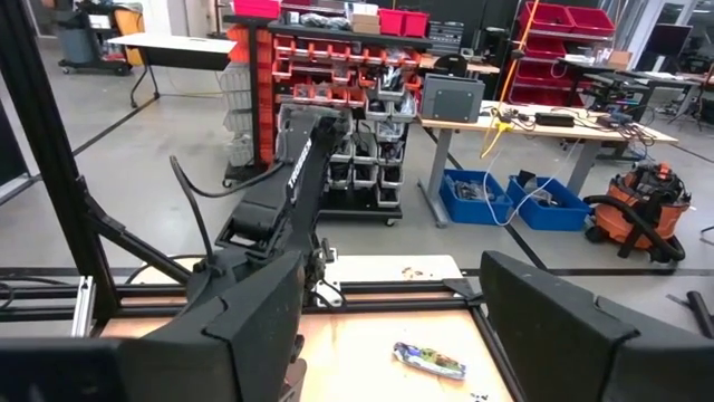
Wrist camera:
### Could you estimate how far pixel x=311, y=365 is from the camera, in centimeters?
Around 64cm

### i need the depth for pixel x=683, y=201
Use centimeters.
Around 238cm

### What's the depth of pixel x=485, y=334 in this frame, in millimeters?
Around 717mm

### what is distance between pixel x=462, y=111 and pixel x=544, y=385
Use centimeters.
Around 233cm

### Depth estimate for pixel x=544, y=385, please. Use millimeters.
Around 77mm

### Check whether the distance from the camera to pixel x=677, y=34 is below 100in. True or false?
False

